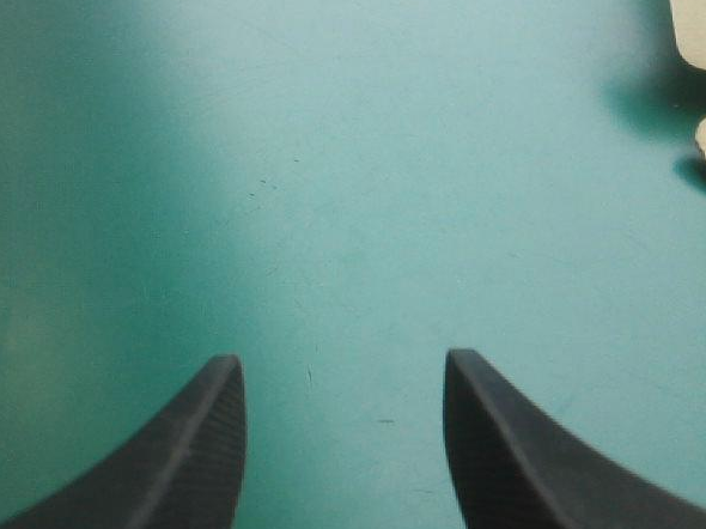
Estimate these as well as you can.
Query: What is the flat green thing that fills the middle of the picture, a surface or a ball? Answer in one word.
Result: Surface
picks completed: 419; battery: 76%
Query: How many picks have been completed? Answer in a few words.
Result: 419 picks
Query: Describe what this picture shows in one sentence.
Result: Two dark gripper fingers reach in from the bottom over a scuffed green surface, with parts of two pale objects at the right edge.
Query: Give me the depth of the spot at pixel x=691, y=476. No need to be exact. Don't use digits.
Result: three hundred twenty millimetres
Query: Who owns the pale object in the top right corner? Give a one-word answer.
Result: Unknown
